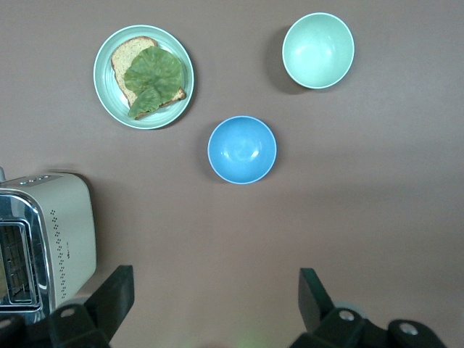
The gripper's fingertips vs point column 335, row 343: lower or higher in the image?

higher

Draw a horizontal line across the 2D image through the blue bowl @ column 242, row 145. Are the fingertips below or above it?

below

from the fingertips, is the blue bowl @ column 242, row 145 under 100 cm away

yes

